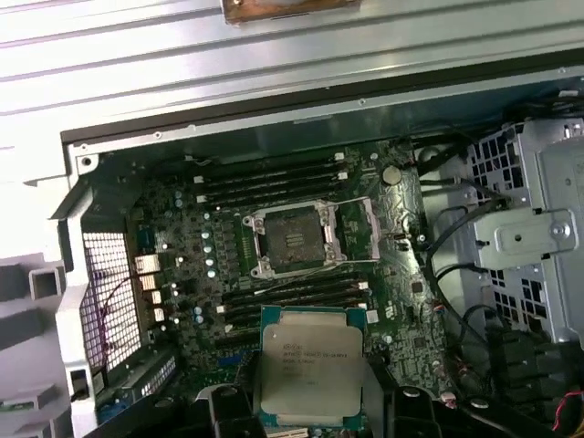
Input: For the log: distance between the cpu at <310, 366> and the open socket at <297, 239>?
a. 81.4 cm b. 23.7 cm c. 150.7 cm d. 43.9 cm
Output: b
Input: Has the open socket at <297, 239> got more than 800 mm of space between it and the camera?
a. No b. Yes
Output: a
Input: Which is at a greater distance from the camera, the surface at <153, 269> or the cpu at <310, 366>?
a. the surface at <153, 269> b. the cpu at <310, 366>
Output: a
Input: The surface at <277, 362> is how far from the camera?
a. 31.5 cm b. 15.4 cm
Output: b
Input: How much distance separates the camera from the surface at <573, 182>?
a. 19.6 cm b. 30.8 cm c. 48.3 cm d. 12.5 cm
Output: b
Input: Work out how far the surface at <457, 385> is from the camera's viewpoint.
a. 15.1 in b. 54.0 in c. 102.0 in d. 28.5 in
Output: a
